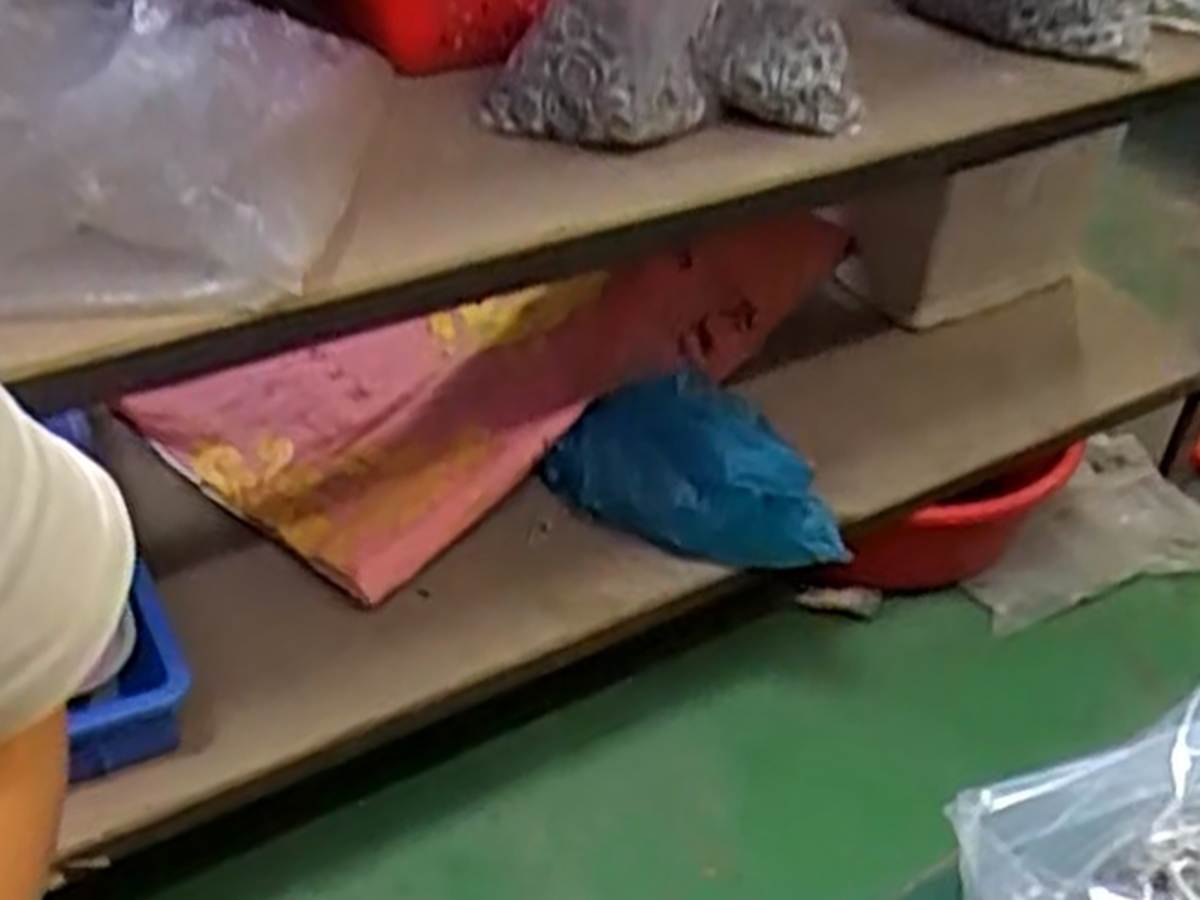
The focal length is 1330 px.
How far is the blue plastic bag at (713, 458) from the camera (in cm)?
121.2
